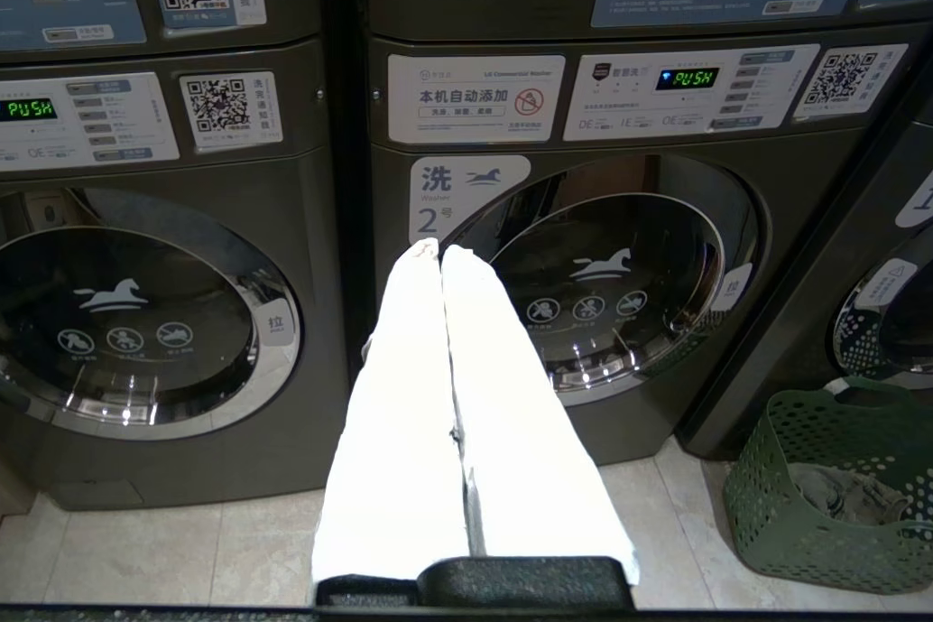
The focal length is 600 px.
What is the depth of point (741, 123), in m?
0.721
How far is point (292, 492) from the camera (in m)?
1.309
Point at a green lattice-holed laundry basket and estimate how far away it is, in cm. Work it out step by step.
Pixel: (892, 442)
Edges: (843, 379), (843, 587)
Size in pixels = 587 − 379 = 208 px
Actual size ≈ 40.0 cm
Depth = focal length × actual size / size in pixels = 600 × 40.0 / 208 = 115.4 cm
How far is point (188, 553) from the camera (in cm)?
123.5
